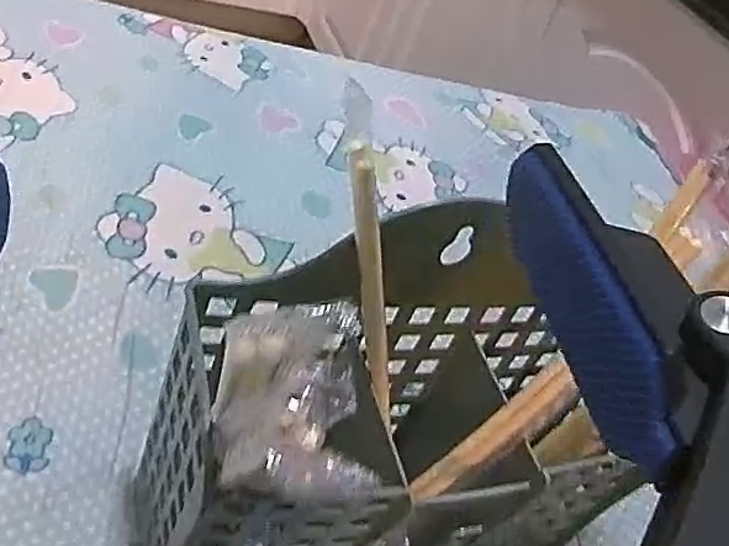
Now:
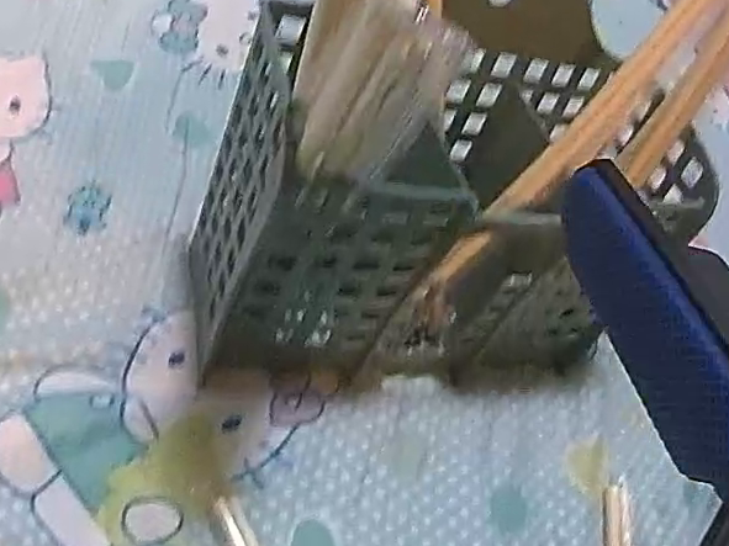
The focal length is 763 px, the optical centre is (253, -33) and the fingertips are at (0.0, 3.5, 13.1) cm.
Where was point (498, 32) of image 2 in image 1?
[450, 290]
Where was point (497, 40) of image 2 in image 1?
[449, 297]
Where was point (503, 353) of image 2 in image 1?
out of view
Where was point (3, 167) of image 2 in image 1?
out of view
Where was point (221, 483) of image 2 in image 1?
out of view
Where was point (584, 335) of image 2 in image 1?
out of view
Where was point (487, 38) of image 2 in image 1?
[438, 299]
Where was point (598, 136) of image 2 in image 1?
[555, 401]
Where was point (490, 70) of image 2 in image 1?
[443, 321]
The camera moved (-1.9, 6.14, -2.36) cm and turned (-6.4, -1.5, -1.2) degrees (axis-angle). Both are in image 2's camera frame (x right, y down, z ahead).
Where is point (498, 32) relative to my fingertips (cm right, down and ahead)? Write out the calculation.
Same point in image 1: (450, 290)
Lens distortion: too large to triangulate
Depth by eye: about 27.5 cm
Right of the camera: about 9.2 cm
Down from the camera: about 2.4 cm
Offset = (right, down, depth) - fingertips = (9.2, 2.4, 27.5) - (0.0, 3.5, 13.1) = (9.2, -1.1, 14.4) cm
Between the fingers? no
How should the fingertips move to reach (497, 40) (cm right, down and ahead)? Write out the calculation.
Same point in image 1: (449, 297)
Lens distortion: too large to triangulate
Depth by eye: about 27.7 cm
Right of the camera: about 9.2 cm
Down from the camera: about 2.7 cm
Offset = (right, down, depth) - fingertips = (9.2, 2.7, 27.7) - (0.0, 3.5, 13.1) = (9.2, -0.8, 14.6) cm
Between the fingers? no
